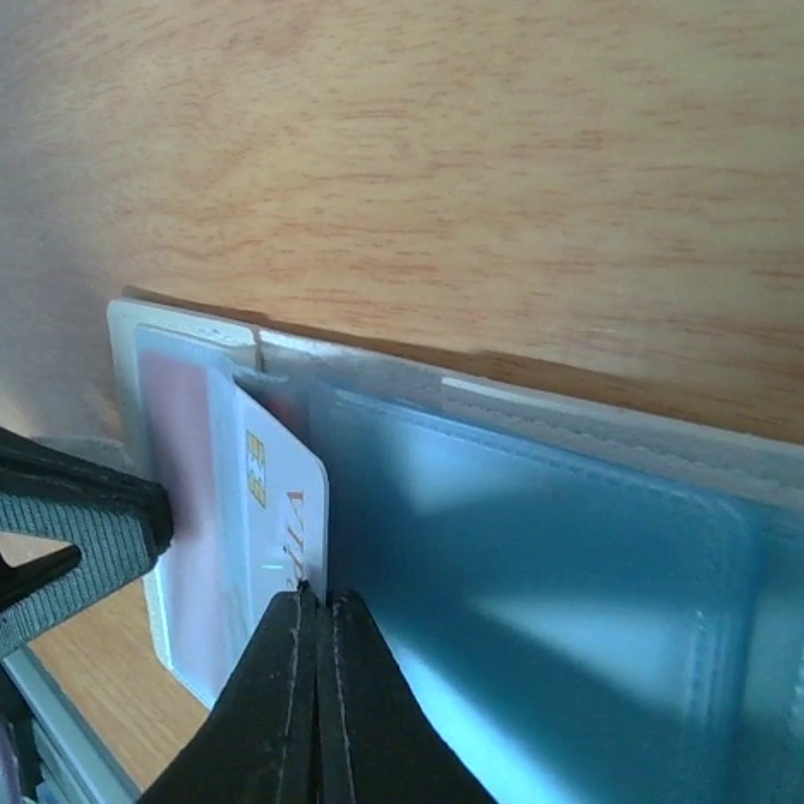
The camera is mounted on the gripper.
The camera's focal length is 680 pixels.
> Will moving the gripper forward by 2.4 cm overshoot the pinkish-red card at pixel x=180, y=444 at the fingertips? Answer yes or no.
No.
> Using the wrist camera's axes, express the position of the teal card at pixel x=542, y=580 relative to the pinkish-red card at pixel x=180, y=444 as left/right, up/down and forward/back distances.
Right: 5.9 cm, down: 1.2 cm, back: 6.2 cm.
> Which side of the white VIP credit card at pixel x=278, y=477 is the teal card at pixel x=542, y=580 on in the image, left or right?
Right.
